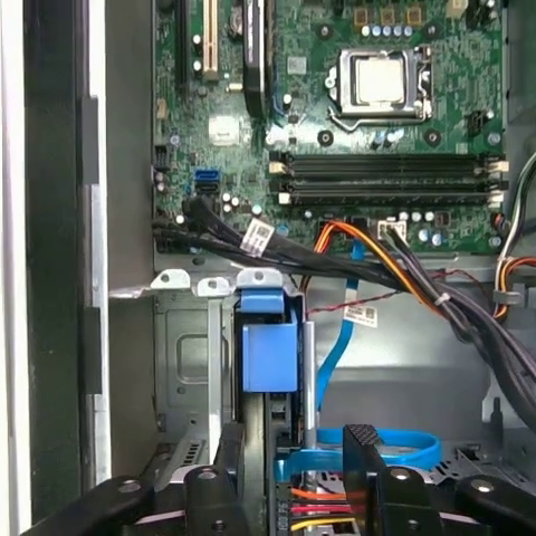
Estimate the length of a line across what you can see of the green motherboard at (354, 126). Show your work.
Real size: about 24.6 cm
Edges: (154, 126), (501, 126)
Size in pixels = 501 - 154 = 347 px
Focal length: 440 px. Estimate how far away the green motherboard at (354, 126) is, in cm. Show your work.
Distance = focal length * real size / size in pixels = 440 * 24.6 / 347 = 31.2 cm
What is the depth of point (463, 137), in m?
0.311
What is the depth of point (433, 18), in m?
0.310
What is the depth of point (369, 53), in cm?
30.7
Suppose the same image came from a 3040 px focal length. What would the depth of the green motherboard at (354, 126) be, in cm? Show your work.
Distance = focal length * real size / size in pixels = 3040 * 24.6 / 347 = 215.5 cm
